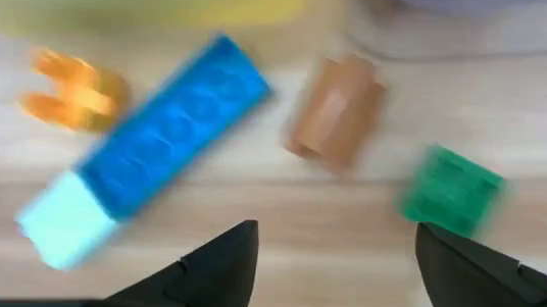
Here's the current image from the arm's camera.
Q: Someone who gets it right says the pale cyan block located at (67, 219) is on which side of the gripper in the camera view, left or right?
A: left
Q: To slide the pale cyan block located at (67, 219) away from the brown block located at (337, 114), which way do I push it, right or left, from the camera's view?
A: left
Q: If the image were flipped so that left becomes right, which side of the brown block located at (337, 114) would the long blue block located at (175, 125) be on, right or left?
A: right
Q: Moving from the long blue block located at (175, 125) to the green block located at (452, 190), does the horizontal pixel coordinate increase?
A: yes
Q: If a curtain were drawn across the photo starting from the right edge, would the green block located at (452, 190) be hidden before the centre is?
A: yes
